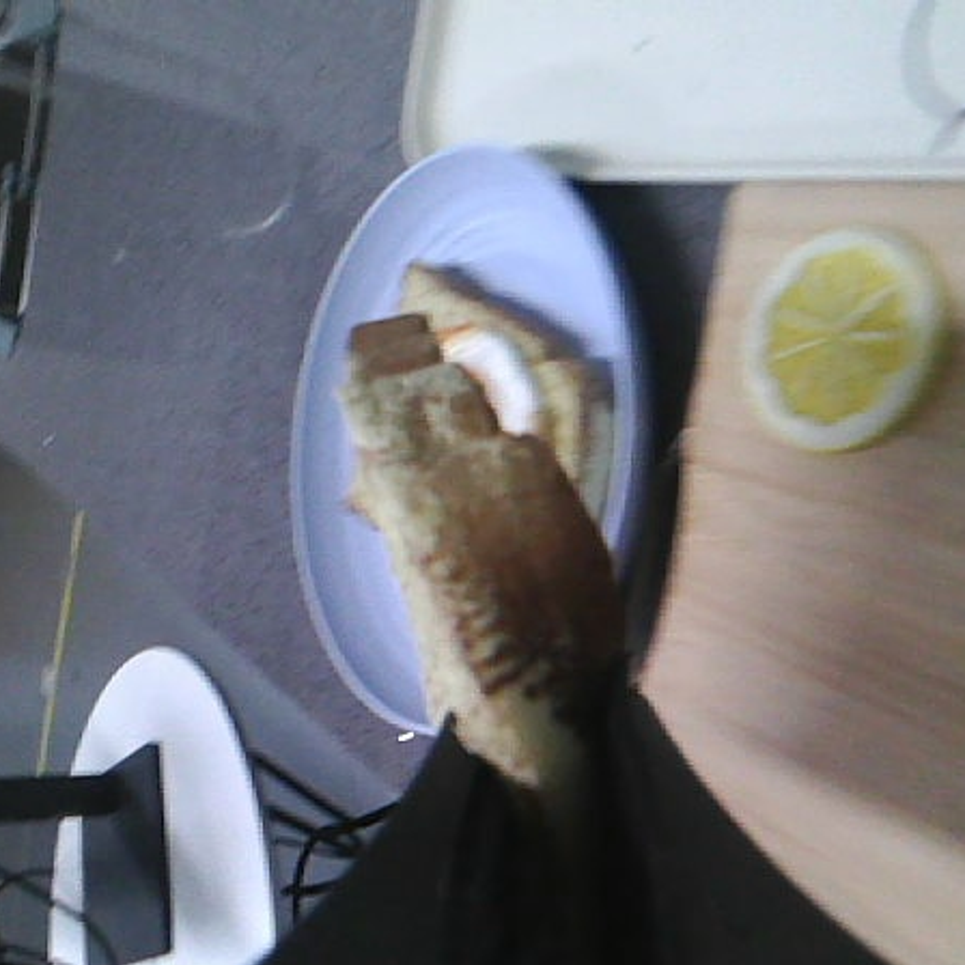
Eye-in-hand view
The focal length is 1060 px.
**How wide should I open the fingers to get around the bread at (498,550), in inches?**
About 0.8in.

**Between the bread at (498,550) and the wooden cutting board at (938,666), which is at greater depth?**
The wooden cutting board.

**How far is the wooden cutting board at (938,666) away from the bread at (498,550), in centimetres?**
About 17.9cm.

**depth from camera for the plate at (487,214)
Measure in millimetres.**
About 415mm.

